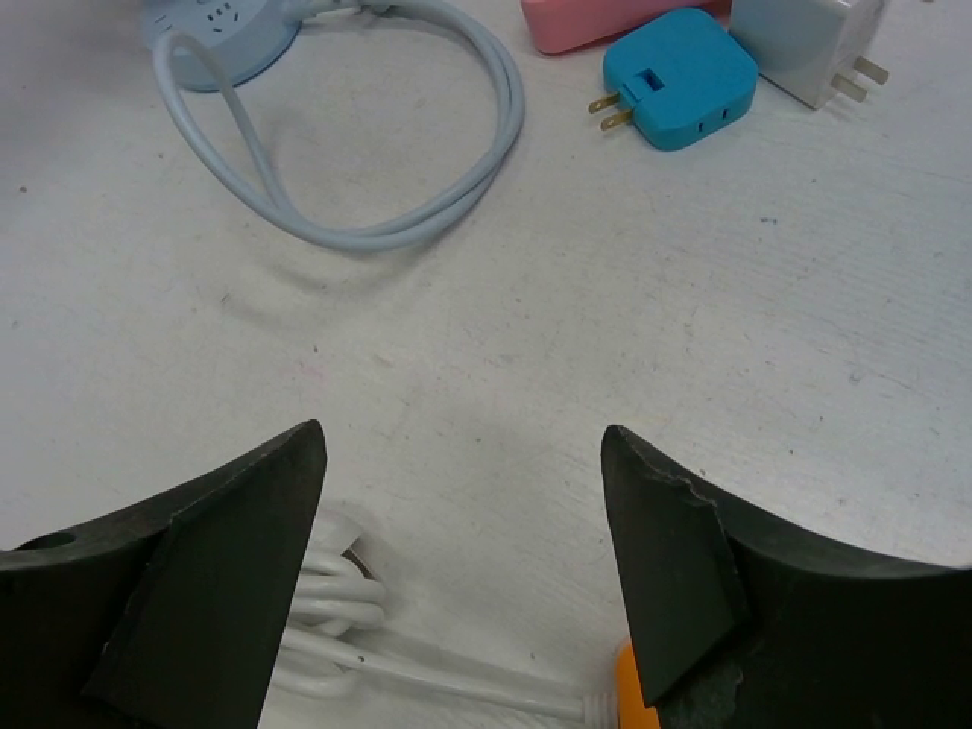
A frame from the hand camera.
**Turned upside down by a half turn, would the image show the blue plug in its right half?**
No.

**Would lifting the blue plug straight up in the picture leave it on the right side of the image?**
Yes.

